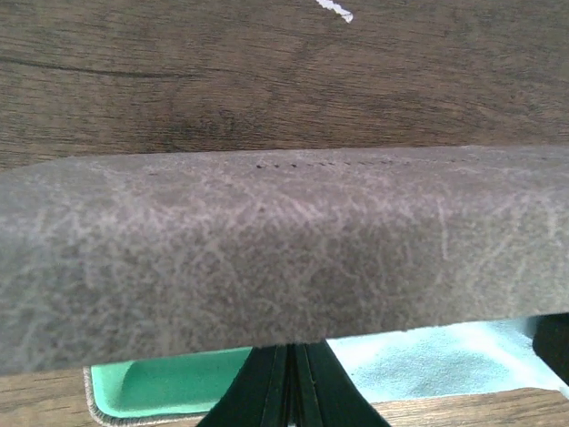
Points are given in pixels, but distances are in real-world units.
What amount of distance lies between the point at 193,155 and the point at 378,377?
8.9cm

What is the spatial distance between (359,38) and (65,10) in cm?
9.3

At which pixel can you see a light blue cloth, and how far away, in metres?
[431,359], 0.115 metres

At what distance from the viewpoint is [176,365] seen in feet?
0.403

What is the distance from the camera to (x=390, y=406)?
0.142 metres

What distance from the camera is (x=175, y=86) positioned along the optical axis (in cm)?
11.5

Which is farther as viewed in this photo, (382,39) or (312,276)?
(382,39)

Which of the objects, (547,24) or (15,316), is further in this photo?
(547,24)

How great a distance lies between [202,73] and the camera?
0.116 m

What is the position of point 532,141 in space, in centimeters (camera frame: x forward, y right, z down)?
(13.8, 9.8, -2.8)

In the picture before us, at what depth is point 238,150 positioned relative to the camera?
0.121m

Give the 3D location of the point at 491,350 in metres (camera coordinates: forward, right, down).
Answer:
(0.122, 0.072, 0.048)

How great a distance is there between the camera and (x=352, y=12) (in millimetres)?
121

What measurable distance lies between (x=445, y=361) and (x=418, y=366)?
11 mm

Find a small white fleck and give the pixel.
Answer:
[333, 6]

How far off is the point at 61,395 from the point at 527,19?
215 millimetres

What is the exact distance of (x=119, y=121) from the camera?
114mm

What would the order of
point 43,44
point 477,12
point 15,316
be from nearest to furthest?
point 15,316
point 43,44
point 477,12

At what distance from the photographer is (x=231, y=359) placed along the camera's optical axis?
125 mm
